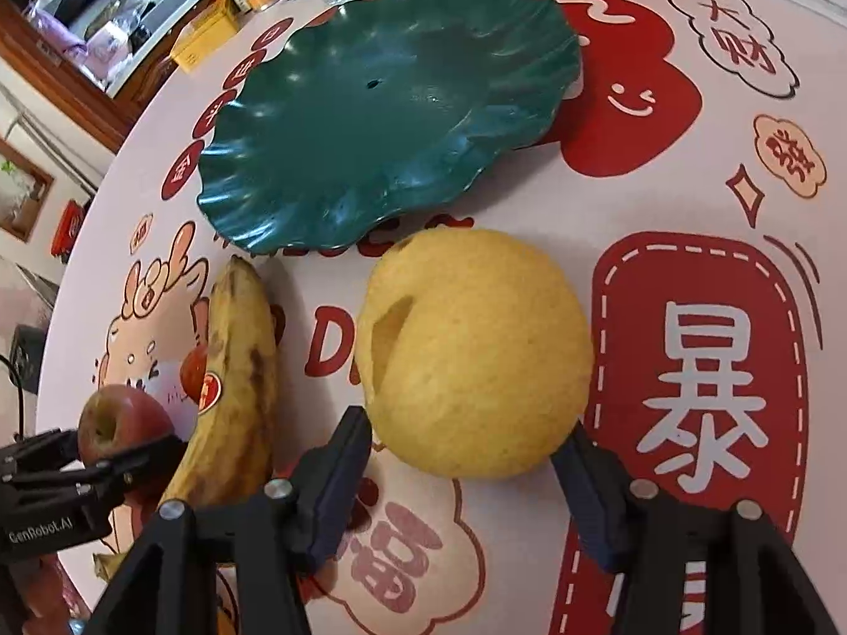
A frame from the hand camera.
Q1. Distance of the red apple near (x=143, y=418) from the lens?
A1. about 13.4 cm

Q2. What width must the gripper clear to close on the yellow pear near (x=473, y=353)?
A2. about 5.7 cm

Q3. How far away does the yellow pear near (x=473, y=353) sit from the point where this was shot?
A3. about 7.7 cm

